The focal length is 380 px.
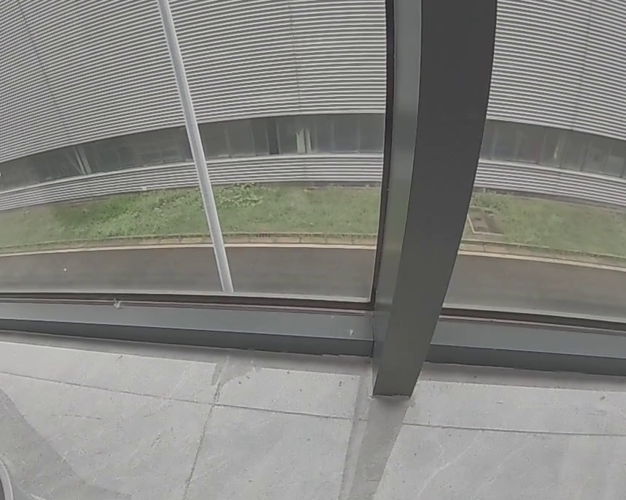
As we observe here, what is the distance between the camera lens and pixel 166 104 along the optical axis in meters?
0.517

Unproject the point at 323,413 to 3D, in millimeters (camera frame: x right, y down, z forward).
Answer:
(24, 254, 574)

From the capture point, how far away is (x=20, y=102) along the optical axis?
500mm

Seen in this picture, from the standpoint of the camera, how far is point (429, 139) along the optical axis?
14.68 inches

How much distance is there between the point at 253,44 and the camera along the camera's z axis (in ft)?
1.552

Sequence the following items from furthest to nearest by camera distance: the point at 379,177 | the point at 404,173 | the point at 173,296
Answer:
1. the point at 173,296
2. the point at 379,177
3. the point at 404,173

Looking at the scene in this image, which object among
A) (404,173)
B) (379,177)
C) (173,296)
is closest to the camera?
(404,173)

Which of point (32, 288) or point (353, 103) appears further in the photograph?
point (32, 288)

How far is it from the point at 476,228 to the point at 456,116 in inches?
11.09

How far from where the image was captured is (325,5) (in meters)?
0.445

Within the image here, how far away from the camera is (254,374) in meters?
0.638

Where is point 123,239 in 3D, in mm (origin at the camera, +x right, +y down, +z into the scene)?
(-346, -30, 657)

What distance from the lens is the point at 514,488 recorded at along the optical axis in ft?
1.542

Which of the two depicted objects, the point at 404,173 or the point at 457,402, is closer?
the point at 404,173

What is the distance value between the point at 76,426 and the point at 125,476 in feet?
0.495

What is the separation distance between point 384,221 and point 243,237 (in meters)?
0.231

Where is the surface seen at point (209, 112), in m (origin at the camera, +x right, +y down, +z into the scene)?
(-0.136, -0.197, 0.526)

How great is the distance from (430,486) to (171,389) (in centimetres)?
45.1

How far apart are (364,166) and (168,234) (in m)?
0.348

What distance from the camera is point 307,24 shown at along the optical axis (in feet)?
1.505

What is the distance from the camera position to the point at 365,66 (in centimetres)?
48.8

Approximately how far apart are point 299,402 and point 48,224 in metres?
0.589

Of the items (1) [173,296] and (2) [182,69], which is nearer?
(2) [182,69]
